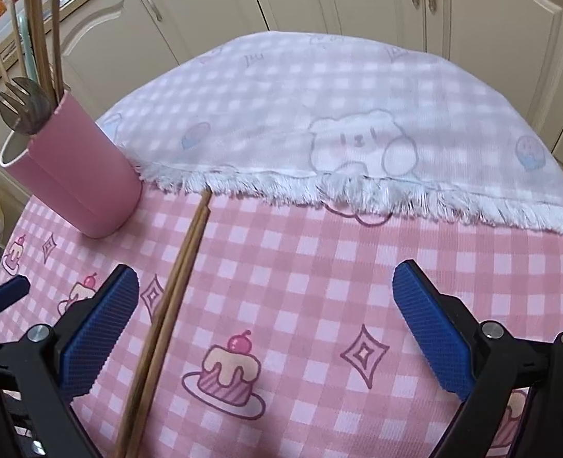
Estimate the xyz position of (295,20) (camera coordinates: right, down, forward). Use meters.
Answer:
(0.062, -0.771, 1.013)

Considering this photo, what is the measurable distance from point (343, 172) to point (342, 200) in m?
0.021

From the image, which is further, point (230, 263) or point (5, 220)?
point (5, 220)

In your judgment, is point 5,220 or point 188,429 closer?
point 188,429

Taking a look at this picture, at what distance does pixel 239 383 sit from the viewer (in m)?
0.170

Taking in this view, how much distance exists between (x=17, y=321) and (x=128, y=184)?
19.7 centimetres

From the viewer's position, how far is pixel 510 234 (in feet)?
0.517

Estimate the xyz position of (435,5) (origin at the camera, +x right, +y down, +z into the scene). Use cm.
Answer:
(35.5, -47.3, 52.0)

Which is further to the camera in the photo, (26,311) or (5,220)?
(5,220)

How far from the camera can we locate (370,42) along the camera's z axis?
26.2cm

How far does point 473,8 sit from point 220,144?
23.99 inches

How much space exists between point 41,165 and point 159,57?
1.090 meters

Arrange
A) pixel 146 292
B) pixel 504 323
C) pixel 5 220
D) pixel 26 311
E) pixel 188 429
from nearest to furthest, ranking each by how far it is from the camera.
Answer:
pixel 504 323 → pixel 188 429 → pixel 146 292 → pixel 26 311 → pixel 5 220

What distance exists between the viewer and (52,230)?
0.904 ft

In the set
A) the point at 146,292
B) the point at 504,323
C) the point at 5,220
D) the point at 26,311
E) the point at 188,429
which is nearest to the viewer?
the point at 504,323

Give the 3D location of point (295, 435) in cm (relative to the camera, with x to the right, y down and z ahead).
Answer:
(0.9, 11.4, 14.8)

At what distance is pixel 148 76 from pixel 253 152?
3.549ft

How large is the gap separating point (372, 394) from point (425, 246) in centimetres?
8.8

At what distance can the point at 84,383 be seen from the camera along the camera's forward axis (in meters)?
0.070

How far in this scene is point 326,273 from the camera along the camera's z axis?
0.609ft

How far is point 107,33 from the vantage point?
83.7 centimetres

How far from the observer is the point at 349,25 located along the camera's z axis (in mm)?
818

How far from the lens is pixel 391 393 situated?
14.5 centimetres
